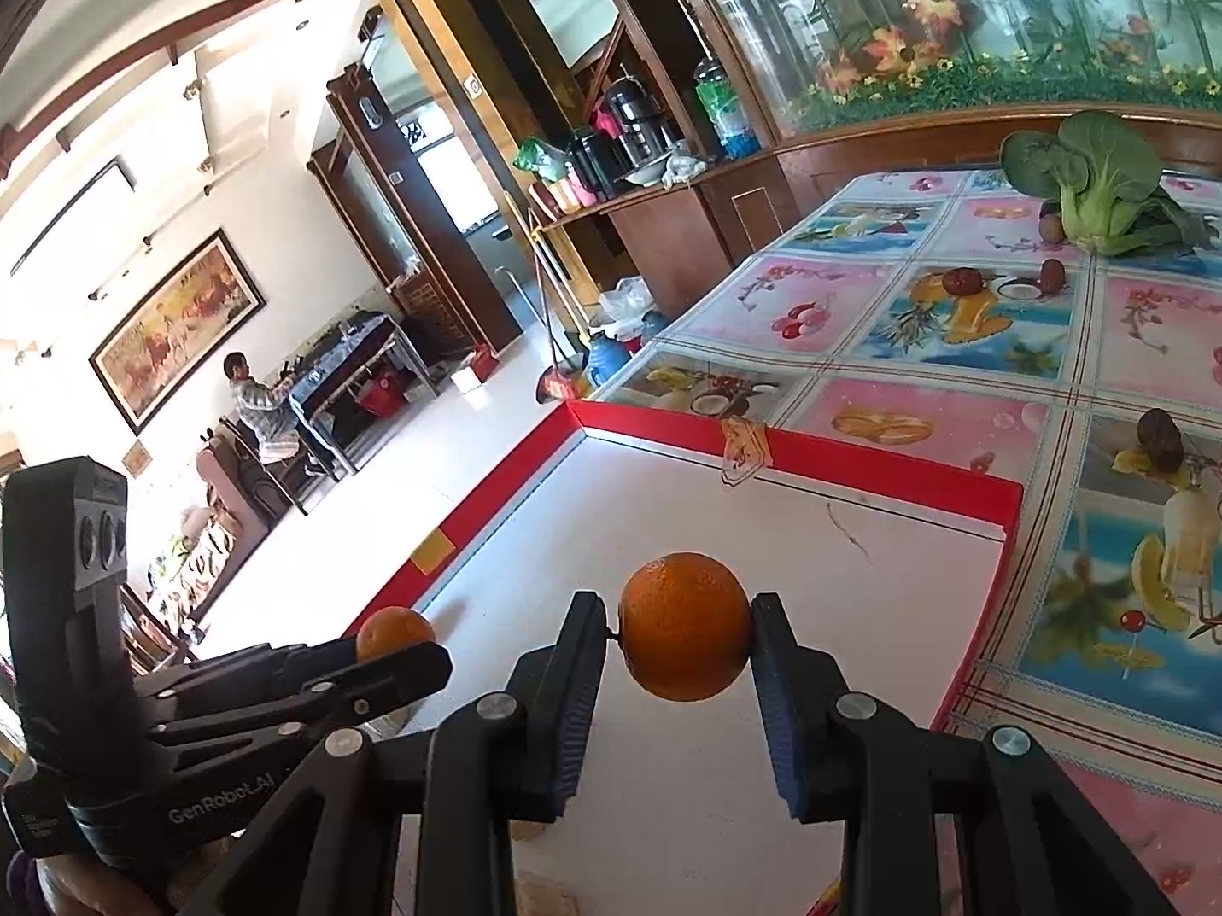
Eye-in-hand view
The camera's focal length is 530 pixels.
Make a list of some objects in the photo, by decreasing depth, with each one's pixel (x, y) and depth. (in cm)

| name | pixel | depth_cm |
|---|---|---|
| red bucket | [382, 396] | 354.7 |
| black juicer | [647, 135] | 151.6 |
| green plastic bottle | [715, 90] | 113.4 |
| dark brown date | [957, 281] | 28.2 |
| dark brown date | [1051, 278] | 24.7 |

